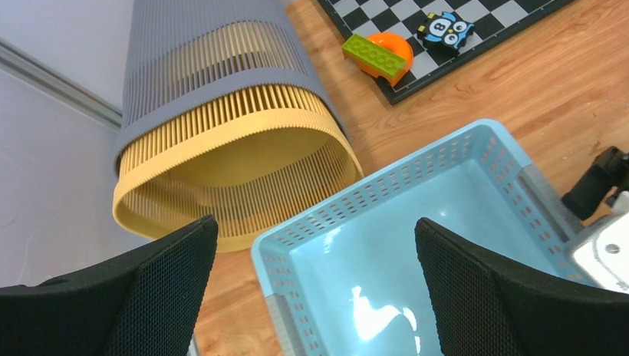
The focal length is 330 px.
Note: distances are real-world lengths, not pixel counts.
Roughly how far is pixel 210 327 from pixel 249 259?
112 millimetres

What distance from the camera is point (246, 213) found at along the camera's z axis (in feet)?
1.65

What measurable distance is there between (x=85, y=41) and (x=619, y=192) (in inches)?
27.69

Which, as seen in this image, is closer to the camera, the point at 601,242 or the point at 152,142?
the point at 601,242

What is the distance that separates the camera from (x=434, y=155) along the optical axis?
1.192ft

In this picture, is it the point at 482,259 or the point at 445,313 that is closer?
the point at 482,259

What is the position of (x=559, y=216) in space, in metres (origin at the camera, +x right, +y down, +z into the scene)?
(0.217, 0.034, 0.289)

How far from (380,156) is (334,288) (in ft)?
0.65

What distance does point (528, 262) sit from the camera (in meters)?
0.36

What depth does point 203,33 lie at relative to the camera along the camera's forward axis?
34.2 centimetres

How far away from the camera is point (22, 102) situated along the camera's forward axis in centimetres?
48.9

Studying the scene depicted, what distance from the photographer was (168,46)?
351 millimetres

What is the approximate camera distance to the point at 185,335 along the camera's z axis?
11.4cm

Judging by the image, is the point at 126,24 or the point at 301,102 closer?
the point at 301,102

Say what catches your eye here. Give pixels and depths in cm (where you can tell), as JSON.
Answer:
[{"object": "green block", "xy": [374, 54], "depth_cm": 48.6}, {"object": "ribbed grey-and-yellow bin", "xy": [232, 139]}, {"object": "chessboard", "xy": [488, 25], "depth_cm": 47.7}, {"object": "orange ring", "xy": [395, 44]}, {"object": "small blue owl toy", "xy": [442, 31], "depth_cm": 47.5}]

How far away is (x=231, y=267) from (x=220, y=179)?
0.441 ft

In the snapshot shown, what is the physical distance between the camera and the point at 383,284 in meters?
0.40

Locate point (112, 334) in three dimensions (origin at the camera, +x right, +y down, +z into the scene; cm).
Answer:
(-4.5, 3.5, 7.4)
